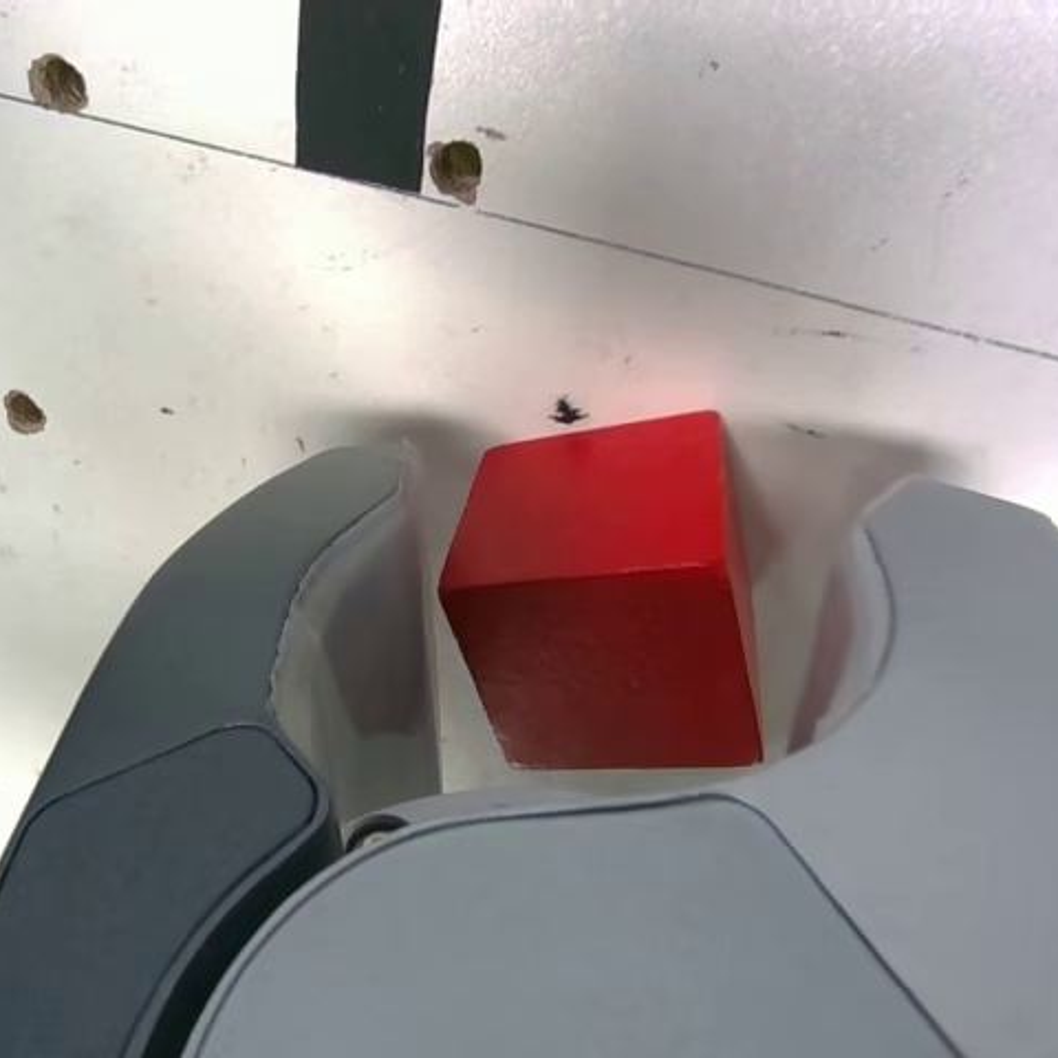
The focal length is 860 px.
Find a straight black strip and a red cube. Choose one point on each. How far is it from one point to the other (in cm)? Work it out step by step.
Straight black strip: pixel (364, 49), depth ≈ 12.0 cm
Red cube: pixel (596, 585), depth ≈ 11.5 cm
Gap across the image ≈ 8.1 cm
Depth gap = 12.0 - 11.5 = 0.5 cm
Distance = √(gap across the image² + depth gap²) = √(8.1² + 0.5²) = 8.1 cm
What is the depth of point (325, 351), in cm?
15.0
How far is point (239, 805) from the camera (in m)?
0.07
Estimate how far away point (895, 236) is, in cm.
11.7
